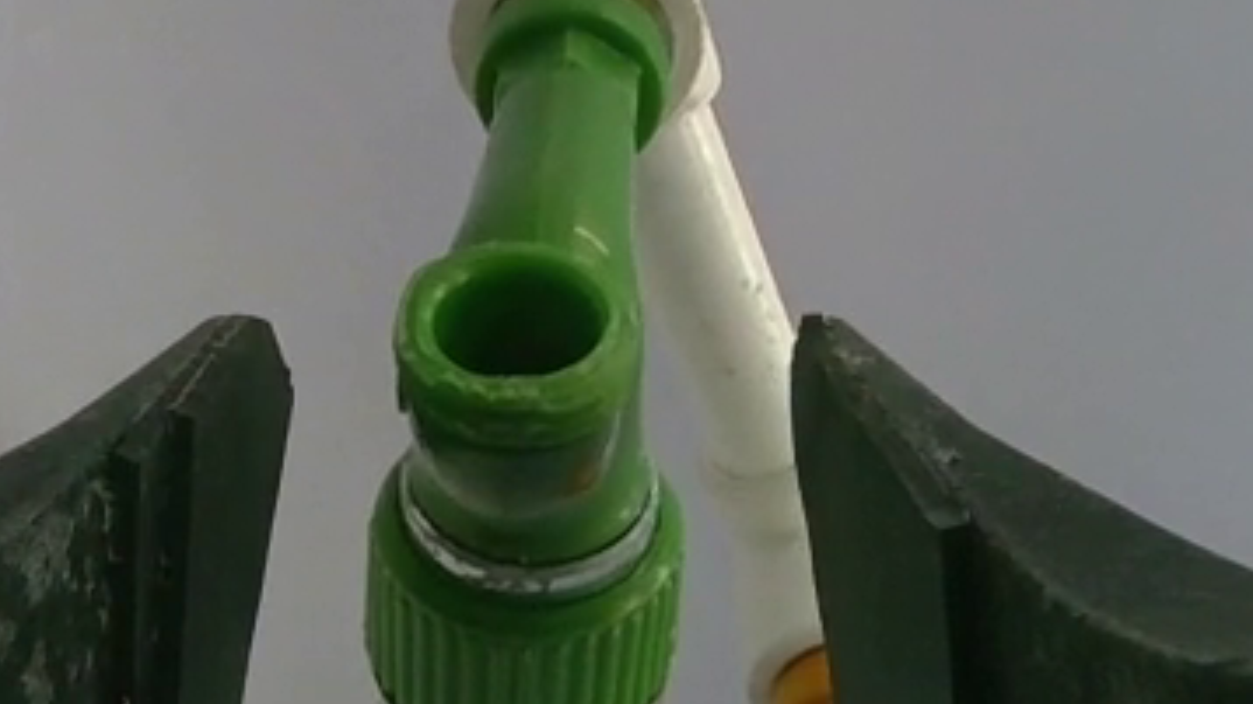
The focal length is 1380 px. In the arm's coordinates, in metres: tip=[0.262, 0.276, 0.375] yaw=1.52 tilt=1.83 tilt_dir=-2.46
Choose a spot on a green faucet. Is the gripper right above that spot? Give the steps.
Green faucet: at (533, 471)
Going straight down, the gripper lands: left of the image
Gap right in the image ≈ 0.003 m
Gap up in the image ≈ -0.037 m
Image right, in the arm's axes = (cos(yaw), sin(yaw)) = (cos(1.52), sin(1.52)) = (0.051, 0.999)
Image up, in the arm's axes = (-sin(yaw), cos(yaw)) = (-0.999, 0.051)
Move = gap right · image right + gap up · image up = 0.003 · (0.051, 0.999) + (-0.037) · (-0.999, 0.051) = (0.037, 0.001) m
Goal = tip + move = (0.262, 0.276) + (0.037, 0.001) = (0.299, 0.277) m
Distance to move = √(0.037² + 0.001²) = 0.037 m
Lined up (within 0.02 m)? 0.037 ≥ 0.02, so no
